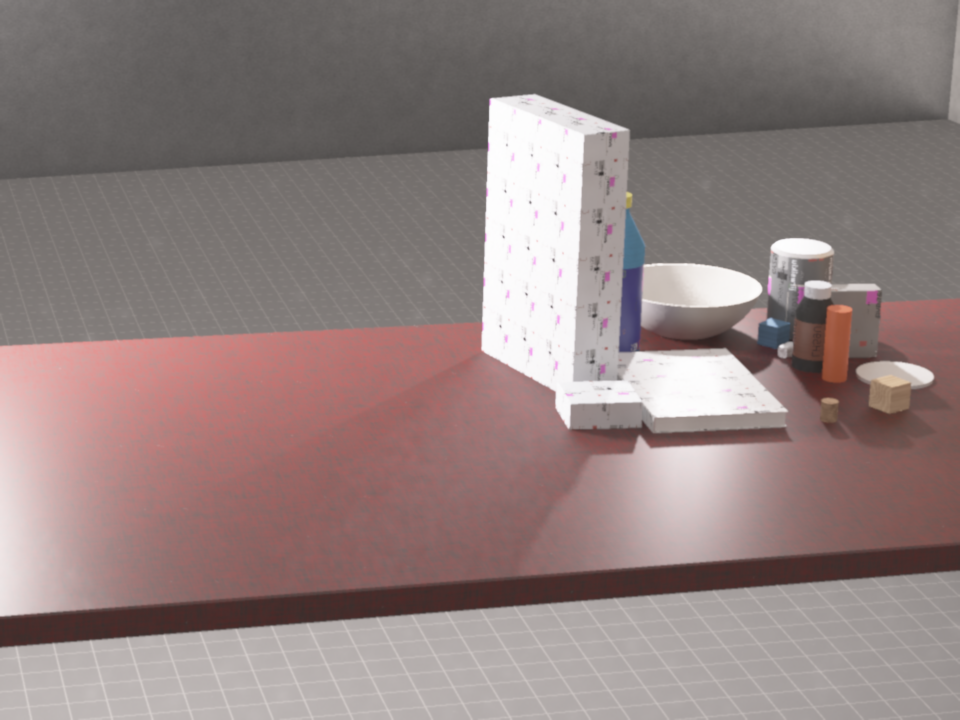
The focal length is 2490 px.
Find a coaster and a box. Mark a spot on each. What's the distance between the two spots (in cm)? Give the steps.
Coaster: pixel (896, 370), depth ≈ 285.8 cm
Box: pixel (599, 405), depth ≈ 264.0 cm
Offset in the image plane ≈ 35.4 cm
Depth offset = 285.8 - 264.0 = 21.8 cm
Distance = √(offset in the image plane² + depth offset²) = √(35.4² + 21.8²) = 41.6 cm
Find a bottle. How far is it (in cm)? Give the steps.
Position in the image: (811, 327)
Opposite edges: (803, 371), (818, 281)
Size in the image = √((818 - 803)² + (371 - 281)²) = 91 px
Real size ≈ 10.5 cm
Depth = focal length · real size / size in the image = 2490 · 10.5 / 91 = 287.3 cm
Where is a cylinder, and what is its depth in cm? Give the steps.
Position in the image: (837, 343)
Opposite edges: (834, 381), (840, 305)
Size in the image = √((840 - 834)² + (381 - 305)²) = 76 px
Real size ≈ 8.9 cm
Depth = focal length · real size / size in the image = 2490 · 8.9 / 76 = 291.6 cm
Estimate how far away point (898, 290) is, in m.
5.457
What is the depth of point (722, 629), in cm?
371.9
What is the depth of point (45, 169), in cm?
616.6
